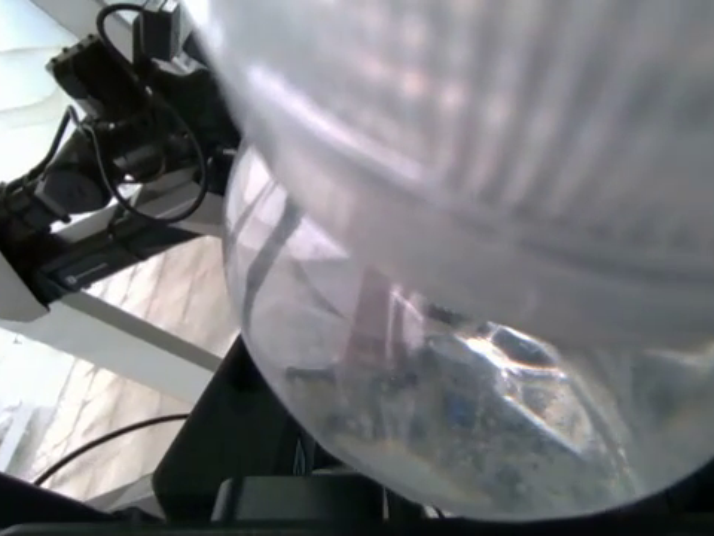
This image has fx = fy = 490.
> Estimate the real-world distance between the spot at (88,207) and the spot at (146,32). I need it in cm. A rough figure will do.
18 centimeters
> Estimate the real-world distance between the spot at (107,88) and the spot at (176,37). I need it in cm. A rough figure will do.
8 centimeters
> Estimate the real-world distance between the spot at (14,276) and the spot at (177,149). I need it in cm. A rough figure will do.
22 centimeters
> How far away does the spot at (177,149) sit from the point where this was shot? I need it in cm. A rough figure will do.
48 centimeters
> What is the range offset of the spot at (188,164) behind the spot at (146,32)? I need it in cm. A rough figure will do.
7 centimeters
